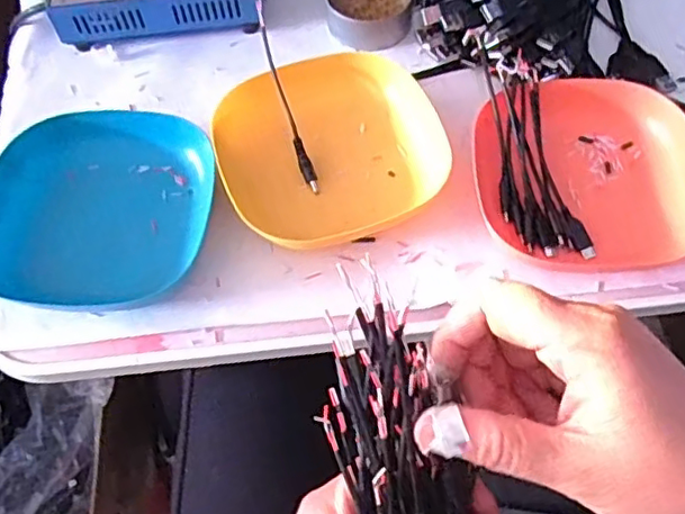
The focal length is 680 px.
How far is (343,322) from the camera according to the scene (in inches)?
15.00

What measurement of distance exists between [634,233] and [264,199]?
9.07 inches

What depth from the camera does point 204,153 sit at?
0.441 meters

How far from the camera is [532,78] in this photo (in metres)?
0.442

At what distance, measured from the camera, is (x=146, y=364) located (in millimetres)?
393

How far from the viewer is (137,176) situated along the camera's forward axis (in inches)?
17.98

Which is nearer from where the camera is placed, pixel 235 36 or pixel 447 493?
pixel 447 493

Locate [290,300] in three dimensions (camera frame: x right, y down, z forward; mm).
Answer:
(-31, 26, 410)

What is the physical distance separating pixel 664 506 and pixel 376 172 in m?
0.275

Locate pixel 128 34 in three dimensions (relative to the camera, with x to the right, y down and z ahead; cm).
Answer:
(-15.9, -16.5, 51.5)

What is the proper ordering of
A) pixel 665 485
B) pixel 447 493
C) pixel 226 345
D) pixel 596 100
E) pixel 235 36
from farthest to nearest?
pixel 235 36 → pixel 596 100 → pixel 226 345 → pixel 447 493 → pixel 665 485

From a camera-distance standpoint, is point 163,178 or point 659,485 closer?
point 659,485

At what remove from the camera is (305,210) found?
1.430 feet

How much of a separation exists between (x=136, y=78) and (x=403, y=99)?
0.201 meters

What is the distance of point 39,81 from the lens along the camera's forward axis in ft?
1.660

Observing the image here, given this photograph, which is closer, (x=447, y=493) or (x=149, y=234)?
(x=447, y=493)

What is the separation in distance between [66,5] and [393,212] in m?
0.279

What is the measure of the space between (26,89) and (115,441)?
1.114 ft

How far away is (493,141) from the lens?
0.433 metres

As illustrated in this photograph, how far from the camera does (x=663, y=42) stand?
504 millimetres

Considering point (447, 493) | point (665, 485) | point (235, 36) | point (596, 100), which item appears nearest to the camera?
point (665, 485)

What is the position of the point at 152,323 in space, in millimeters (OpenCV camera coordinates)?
(-111, 39, 403)

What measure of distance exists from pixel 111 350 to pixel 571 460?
0.878ft
